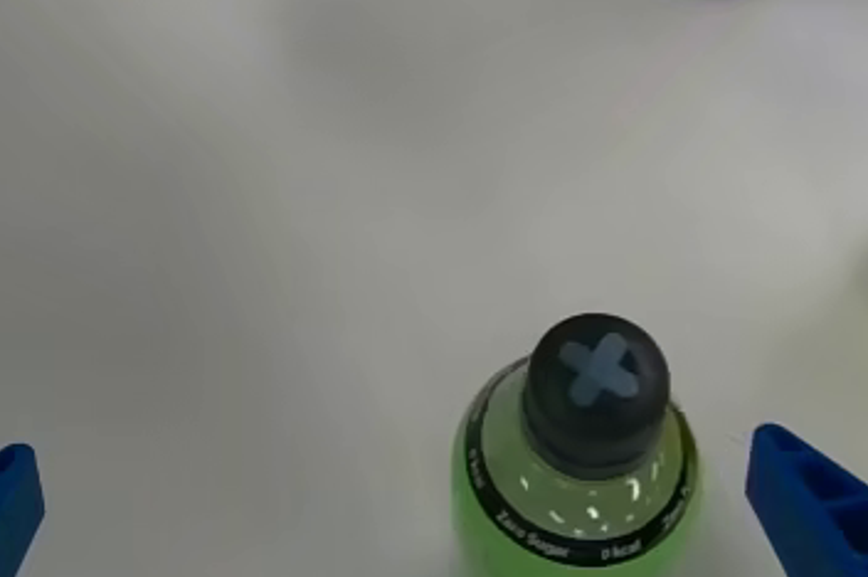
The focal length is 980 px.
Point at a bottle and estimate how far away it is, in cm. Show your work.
Pixel: (575, 521)
Edges: (452, 501), (691, 501)
Apparent size = 691 − 452 = 239 px
True size ≈ 5.7 cm
Depth = focal length × true size ÷ apparent size = 980 × 5.7 ÷ 239 = 23.4 cm
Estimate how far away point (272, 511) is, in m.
0.394
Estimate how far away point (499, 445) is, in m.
0.229
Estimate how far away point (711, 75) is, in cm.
52.1
